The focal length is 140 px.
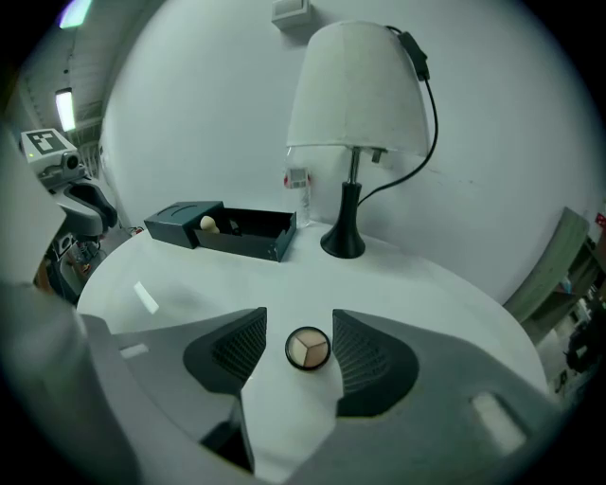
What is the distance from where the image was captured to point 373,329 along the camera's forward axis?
0.064 m

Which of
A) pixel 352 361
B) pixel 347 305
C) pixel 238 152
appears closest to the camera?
pixel 352 361

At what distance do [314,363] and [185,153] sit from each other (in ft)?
2.495

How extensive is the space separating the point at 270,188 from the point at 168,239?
1.090 feet

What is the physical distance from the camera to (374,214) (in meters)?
0.334

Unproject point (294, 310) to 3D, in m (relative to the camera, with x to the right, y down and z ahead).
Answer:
(-0.009, 0.098, 0.187)

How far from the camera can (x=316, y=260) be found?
0.888 feet

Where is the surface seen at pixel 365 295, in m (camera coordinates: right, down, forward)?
(0.098, 0.085, 0.201)

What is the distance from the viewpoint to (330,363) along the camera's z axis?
127 millimetres

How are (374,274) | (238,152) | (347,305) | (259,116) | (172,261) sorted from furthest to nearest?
(238,152), (259,116), (172,261), (374,274), (347,305)

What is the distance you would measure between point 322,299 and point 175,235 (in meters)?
0.374

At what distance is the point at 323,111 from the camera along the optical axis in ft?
0.405

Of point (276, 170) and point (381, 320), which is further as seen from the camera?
point (276, 170)

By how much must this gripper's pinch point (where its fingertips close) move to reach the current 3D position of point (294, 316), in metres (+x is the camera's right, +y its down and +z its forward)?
(-0.002, 0.050, 0.071)

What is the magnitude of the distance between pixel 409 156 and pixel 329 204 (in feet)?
0.720

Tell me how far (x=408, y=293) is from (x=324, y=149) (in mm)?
340

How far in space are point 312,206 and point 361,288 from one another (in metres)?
0.249

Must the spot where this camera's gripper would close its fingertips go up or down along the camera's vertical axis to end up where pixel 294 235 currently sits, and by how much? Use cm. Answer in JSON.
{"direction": "up", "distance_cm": 6.4}

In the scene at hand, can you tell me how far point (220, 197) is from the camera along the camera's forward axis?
48.9 centimetres

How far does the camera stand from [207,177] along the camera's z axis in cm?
46.2

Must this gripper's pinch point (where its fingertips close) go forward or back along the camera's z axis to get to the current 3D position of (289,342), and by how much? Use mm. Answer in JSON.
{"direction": "forward", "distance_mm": 28}

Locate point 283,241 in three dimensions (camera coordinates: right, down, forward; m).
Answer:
(-0.035, 0.002, 0.278)

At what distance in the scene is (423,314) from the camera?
15.9 cm

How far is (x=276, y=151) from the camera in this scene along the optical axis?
338mm

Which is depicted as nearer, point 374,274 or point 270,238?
point 374,274

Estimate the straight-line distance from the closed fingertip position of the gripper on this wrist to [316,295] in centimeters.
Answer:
10.8

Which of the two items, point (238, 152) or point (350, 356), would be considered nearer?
point (350, 356)
